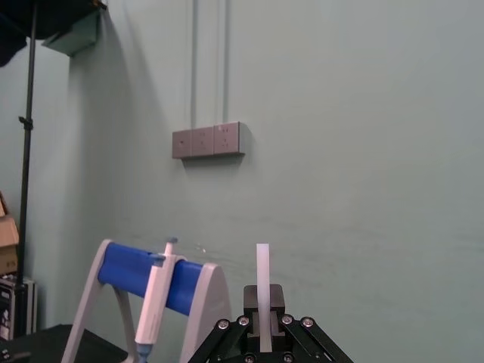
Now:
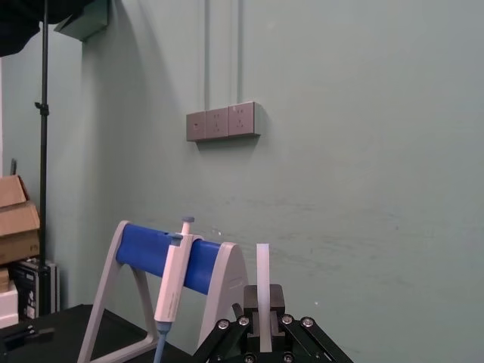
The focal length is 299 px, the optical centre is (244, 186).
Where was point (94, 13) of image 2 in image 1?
[82, 30]
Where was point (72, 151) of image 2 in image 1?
[56, 165]
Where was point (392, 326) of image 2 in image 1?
[373, 344]
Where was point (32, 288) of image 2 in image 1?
[8, 307]
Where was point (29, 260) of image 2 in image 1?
[5, 277]
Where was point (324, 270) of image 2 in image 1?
[307, 288]
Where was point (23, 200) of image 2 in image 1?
[1, 214]
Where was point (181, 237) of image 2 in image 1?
[163, 258]
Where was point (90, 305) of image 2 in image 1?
[69, 326]
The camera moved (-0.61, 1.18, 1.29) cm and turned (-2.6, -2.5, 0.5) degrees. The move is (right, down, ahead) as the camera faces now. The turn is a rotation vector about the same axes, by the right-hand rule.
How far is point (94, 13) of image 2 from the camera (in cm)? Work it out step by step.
Match in image 1: (82, 30)
Lens distortion: small
Without the rotation = (82, 30) rotated by (2.6, 2.5, -0.5) degrees = (93, 17)
Disparity in y = 17 - 13 = 4 px, too small to triangulate
Depth ~ 126.1 cm
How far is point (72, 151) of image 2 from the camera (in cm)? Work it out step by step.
Match in image 1: (56, 165)
Lens distortion: small
Without the rotation = (56, 165) rotated by (2.6, 2.5, -0.5) degrees = (73, 154)
Disparity in y = 154 - 151 = 3 px, too small to triangulate
Depth ~ 150.9 cm
